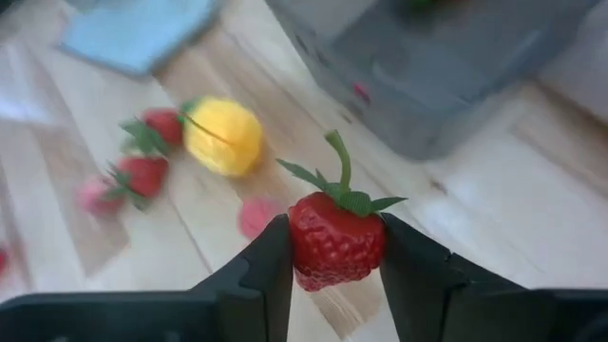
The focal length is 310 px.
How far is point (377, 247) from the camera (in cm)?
9.2
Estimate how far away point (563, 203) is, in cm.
16.5
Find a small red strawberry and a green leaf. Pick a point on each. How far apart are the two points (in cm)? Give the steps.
Small red strawberry: pixel (155, 131), depth: about 22.7 cm
Green leaf: pixel (355, 200), depth: about 9.7 cm
Offset across the image: about 13.2 cm
Depth offset = 22.7 - 9.7 = 13.0 cm
Straight-line distance = sqrt(offset across the image^2 + depth offset^2) = sqrt(13.2^2 + 13.0^2) = 18.5 cm
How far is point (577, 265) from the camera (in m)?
0.156
